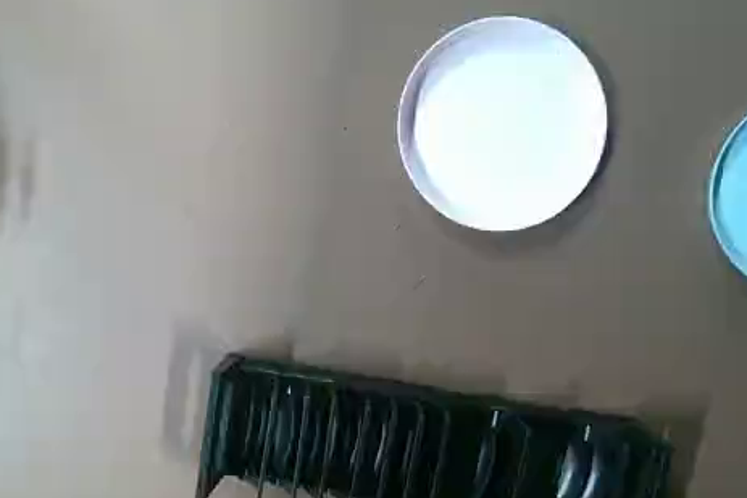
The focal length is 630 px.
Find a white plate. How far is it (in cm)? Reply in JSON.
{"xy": [502, 118], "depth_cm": 56.3}
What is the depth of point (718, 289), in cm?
58.2
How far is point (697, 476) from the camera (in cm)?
60.6
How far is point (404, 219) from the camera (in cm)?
57.8
